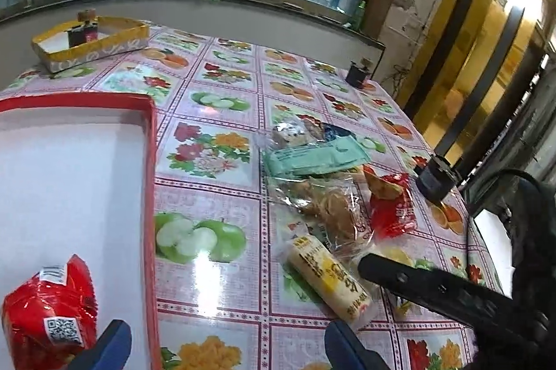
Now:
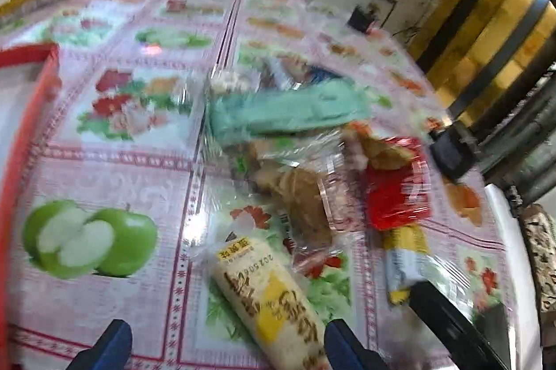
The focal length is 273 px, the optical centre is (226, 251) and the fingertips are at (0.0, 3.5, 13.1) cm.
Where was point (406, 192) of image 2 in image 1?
[399, 214]
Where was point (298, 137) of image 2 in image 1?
[325, 178]
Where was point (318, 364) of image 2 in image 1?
[362, 305]
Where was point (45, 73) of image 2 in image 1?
[152, 120]
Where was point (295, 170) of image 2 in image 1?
[329, 196]
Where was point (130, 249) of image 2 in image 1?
[229, 245]
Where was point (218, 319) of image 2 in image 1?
[291, 288]
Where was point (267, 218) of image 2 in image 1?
[311, 229]
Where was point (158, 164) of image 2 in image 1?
[237, 194]
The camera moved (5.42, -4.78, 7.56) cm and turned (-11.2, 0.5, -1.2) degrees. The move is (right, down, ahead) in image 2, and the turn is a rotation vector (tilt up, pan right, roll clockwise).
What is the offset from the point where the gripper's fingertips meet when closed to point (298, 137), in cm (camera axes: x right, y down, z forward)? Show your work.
In image 1: (325, 178)
Lens distortion: too large to triangulate
Depth by eye ≈ 17.4 cm
Right of the camera ≈ 5.0 cm
Down from the camera ≈ -8.0 cm
From the fingertips = (right, down, depth) − fingertips = (5.0, -8.0, 17.4) − (0.0, 3.5, 13.1) = (5.0, -11.5, 4.3) cm
If I closed now, would that point be between the fingertips? no
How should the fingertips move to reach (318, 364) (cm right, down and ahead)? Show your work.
In image 1: (362, 305)
Lens distortion: large, but it has little effect on this depth
Corrected for the turn = (362, 305) rotated by (11.2, -0.5, 1.2) degrees = (356, 254)
Parallax in y = 254 − 364 = -110 px
Pixels from centre = 254 − 251 = 3 px
Depth = (focal length × move down − pixels from centre × move ahead) ÷ parallax = (273 × (-4.78) − 3 × 7.56) ÷ (-110) = (-1304.94 − 22.68) ÷ (-110) = -1327.62 ÷ (-110) = 12.1 cm
Right of the camera ≈ 4.5 cm
Down from the camera ≈ 5.5 cm
From the fingertips = (right, down, depth) − fingertips = (4.5, 5.5, 12.1) − (0.0, 3.5, 13.1) = (4.5, 2.0, -1.0) cm
If I closed now, would that point be between the fingertips? maybe
